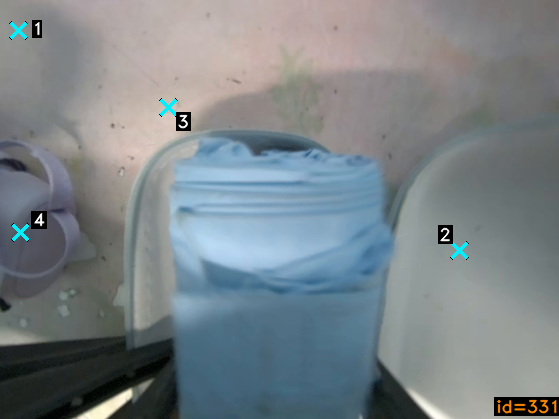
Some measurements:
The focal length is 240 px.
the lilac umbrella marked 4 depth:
0.094 m
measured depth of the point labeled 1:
0.110 m
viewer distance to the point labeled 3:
0.106 m
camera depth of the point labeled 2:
0.098 m
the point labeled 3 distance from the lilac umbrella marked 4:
0.080 m
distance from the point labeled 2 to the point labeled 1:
0.221 m
